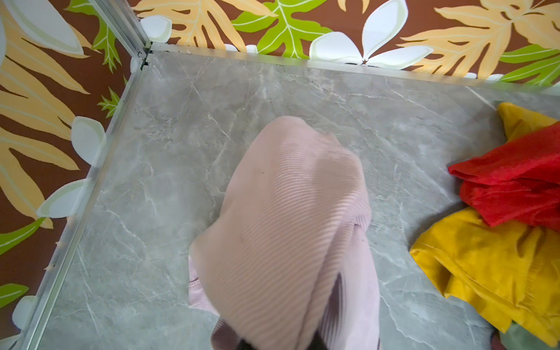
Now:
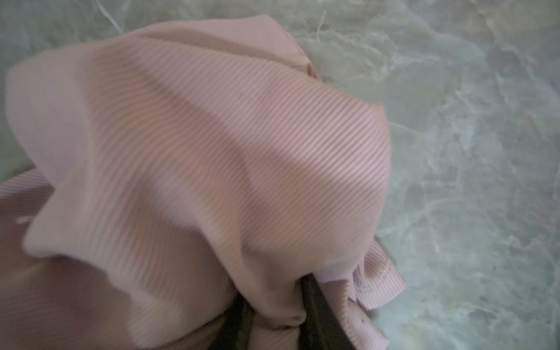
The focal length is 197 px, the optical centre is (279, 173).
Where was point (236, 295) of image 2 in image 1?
moved
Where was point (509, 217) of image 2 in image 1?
[377, 188]
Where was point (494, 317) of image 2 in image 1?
[377, 227]
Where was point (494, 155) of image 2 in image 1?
[367, 166]
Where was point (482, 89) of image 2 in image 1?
[359, 143]
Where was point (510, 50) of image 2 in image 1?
[368, 128]
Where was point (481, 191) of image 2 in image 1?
[364, 179]
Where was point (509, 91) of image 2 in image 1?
[370, 142]
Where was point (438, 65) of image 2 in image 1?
[341, 136]
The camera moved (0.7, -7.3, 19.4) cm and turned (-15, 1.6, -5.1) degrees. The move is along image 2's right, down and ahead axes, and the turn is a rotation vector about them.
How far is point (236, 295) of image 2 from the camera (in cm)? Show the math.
Same point in image 1: it moved, so can't triangulate
Depth by eye ≈ 7.6 cm
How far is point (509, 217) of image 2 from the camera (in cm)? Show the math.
Same point in image 1: (377, 188)
Lens distortion: small
With the camera's turn undone = (377, 188) rotated by (15, -1.6, 5.1) degrees = (372, 145)
Parallax in x = 372 - 509 = -137 px
Pixels from centre = 372 - 279 = 93 px
Depth = (focal length × move right - pixels from centre × move ahead) / parallax = (197 × 0.7 - 93 × 19.4) / (-137) = (137.9 - 1804.2) / (-137) = -1666.3 / (-137) = 12.2 cm
